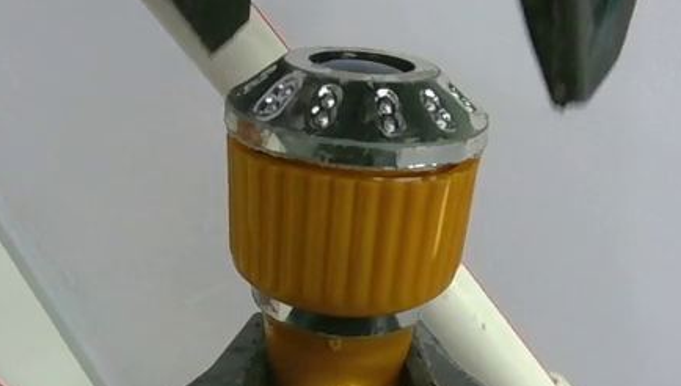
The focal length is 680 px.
the spot at column 145, row 14 distance from the spot at column 91, row 259 (inches): 8.9
more distant of the spot at column 91, row 259 / the spot at column 570, row 57: spot at column 91, row 259
est. distance the spot at column 58, row 121 to the spot at column 178, row 344 (inches): 9.1
camera-nearest of the spot at column 297, row 66 and the spot at column 178, row 344: spot at column 297, row 66
measured distance the spot at column 297, row 66 to the spot at column 63, row 99 (inches): 23.0
